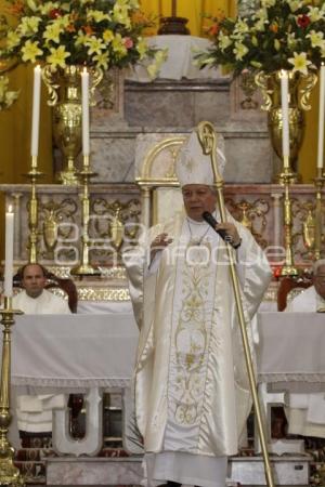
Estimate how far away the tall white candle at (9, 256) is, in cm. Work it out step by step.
Endpoints: (9, 205), (8, 298)
True size ~ 39.3 cm
Apparent size = sqrt((9 - 8)**2 + (298 - 205)**2) = 93 px
Focal length ~ 2620 px
Depth = focal length * true size / apparent size = 2620 * 39.3 / 93 = 1107.2 cm
